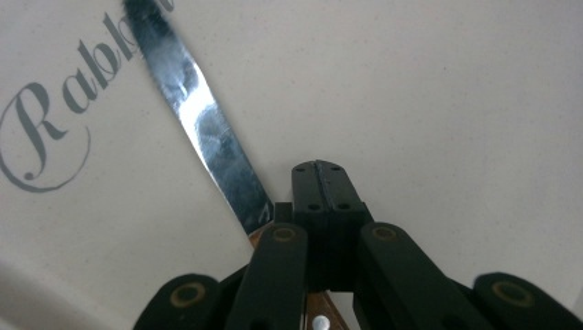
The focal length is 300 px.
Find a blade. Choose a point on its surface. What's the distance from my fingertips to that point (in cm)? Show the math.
Where the fingertips would meet: pixel (317, 184), depth ≈ 11.4 cm
Blade: pixel (175, 70), depth ≈ 11.1 cm
Ahead = object depth − fingertip depth = 11.1 − 11.4 = -0.3 cm
Right of the fingertips ≈ -5.3 cm
Down from the fingertips ≈ -4.3 cm
Distance = √(ahead² + right² + down²) = √((-0.3)² + (-5.3)² + (-4.3)²) = 6.8 cm
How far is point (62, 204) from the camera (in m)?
0.101
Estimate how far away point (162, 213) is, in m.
0.106
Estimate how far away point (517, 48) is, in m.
0.134
